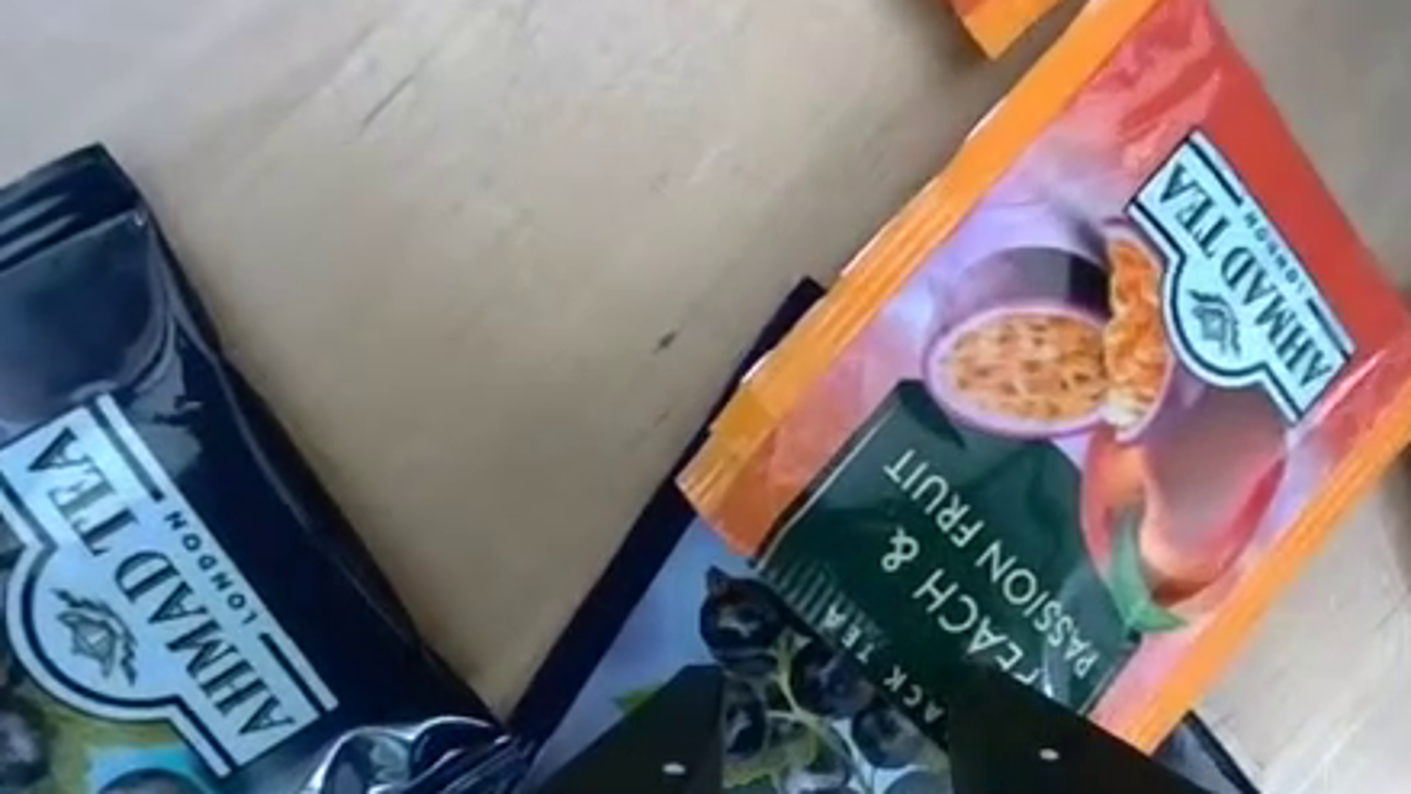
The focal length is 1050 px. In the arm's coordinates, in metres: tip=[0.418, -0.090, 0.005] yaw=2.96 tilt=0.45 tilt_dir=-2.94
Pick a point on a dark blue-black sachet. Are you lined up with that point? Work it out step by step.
Dark blue-black sachet: pixel (779, 740)
Going straight down, the gripper lands at: (806, 713)
Offset right in the image ≈ -0.002 m
Offset up in the image ≈ -0.003 m
Image right, in the arm's axes = (cos(yaw), sin(yaw)) = (cos(2.96), sin(2.96)) = (-0.984, 0.181)
Image up, in the arm's axes = (-sin(yaw), cos(yaw)) = (-0.181, -0.984)
Move = offset right × image right + offset up × image up = -0.002 × (-0.984, 0.181) + (-0.003) × (-0.181, -0.984) = (0.003, 0.003) m
Target = tip + move = (0.418, -0.090) + (0.003, 0.003) = (0.421, -0.087) m
Length of the move = √(0.003² + 0.003²) = 0.004 m
Lined up (within 0.02 m)? 0.004 < 0.02, so yes
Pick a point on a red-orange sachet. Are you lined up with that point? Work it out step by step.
Red-orange sachet: pixel (1084, 422)
Going straight down, the gripper lands at: (806, 713)
Offset right in the image ≈ 0.030 m
Offset up in the image ≈ 0.029 m
Image right, in the arm's axes = (cos(yaw), sin(yaw)) = (cos(2.96), sin(2.96)) = (-0.984, 0.181)
Image up, in the arm's axes = (-sin(yaw), cos(yaw)) = (-0.181, -0.984)
Move = offset right × image right + offset up × image up = 0.030 × (-0.984, 0.181) + 0.029 × (-0.181, -0.984) = (-0.035, -0.023) m
Target = tip + move = (0.418, -0.090) + (-0.035, -0.023) = (0.383, -0.113) m
Length of the move = √((-0.035)² + (-0.023)²) = 0.042 m
Lined up (within 0.02 m)? 0.042 ≥ 0.02, so no
